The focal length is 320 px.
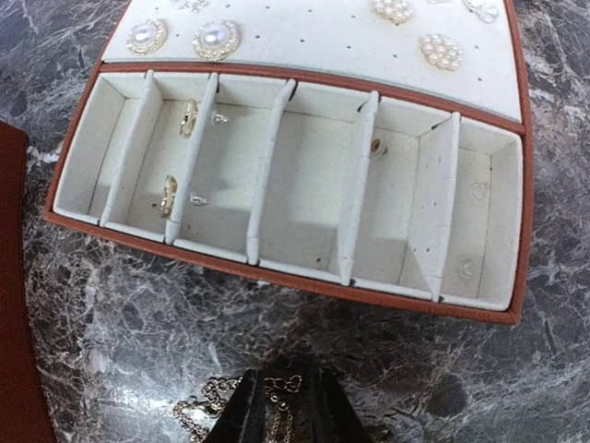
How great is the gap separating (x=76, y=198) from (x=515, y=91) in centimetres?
15.8

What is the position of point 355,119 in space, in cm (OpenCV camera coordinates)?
(2.3, -3.4, 10.0)

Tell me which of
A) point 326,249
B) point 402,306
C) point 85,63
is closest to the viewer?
point 402,306

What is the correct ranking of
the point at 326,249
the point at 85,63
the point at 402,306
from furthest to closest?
the point at 85,63 > the point at 326,249 > the point at 402,306

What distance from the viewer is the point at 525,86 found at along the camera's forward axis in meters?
0.08

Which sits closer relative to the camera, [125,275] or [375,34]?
[375,34]

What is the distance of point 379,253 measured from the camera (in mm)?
96

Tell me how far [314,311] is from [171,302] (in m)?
0.05

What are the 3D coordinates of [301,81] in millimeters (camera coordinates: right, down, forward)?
(4, -41, 86)

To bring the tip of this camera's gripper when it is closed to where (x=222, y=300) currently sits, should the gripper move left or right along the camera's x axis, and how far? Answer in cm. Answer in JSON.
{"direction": "left", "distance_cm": 2.2}

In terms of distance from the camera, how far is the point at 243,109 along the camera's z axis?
10.7 cm

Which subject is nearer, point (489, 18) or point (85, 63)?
point (489, 18)

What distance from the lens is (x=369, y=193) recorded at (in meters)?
0.10

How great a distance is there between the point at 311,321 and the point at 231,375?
0.03 metres

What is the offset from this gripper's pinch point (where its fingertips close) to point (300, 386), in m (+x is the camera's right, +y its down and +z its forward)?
(0.004, 0.003, 0.003)

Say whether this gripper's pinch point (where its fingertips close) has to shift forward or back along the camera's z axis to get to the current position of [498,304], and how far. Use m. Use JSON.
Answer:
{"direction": "back", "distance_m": 0.020}

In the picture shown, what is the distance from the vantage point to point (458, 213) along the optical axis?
9.5 cm

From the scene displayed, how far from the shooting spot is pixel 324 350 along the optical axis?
9.7cm

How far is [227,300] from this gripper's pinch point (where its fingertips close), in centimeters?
3.4

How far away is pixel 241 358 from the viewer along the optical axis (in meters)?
0.10

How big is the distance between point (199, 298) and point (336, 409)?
58mm

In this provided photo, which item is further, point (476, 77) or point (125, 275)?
point (125, 275)

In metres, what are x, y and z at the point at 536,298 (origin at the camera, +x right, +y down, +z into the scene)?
(0.095, 0.029, 0.091)

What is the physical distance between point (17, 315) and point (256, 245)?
123 millimetres

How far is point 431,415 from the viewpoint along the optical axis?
0.296 feet

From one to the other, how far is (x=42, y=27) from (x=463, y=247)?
0.26m

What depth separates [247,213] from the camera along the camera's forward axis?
102 mm
